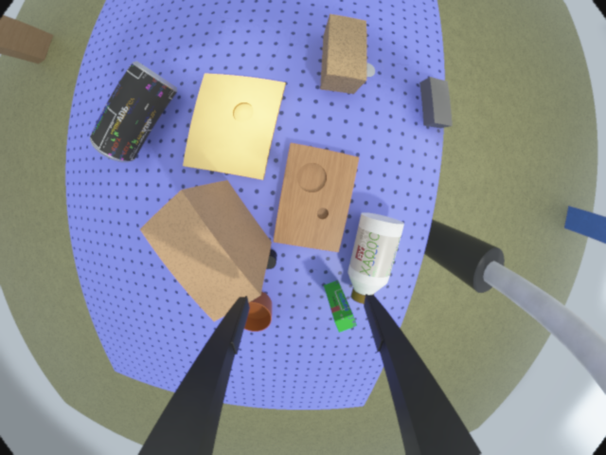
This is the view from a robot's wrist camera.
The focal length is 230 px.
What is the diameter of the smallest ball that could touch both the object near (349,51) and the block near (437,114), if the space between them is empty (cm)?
Around 9.7 centimetres
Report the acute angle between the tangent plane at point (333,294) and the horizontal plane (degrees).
Around 90°
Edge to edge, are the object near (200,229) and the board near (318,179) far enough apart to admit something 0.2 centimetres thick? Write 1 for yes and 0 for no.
1
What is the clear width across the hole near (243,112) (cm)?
Around 2.5 centimetres
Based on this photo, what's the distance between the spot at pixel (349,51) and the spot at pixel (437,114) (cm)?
Around 13.7 centimetres
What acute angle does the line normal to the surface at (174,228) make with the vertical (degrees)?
Around 0°
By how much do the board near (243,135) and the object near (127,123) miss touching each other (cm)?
Around 2.7 centimetres
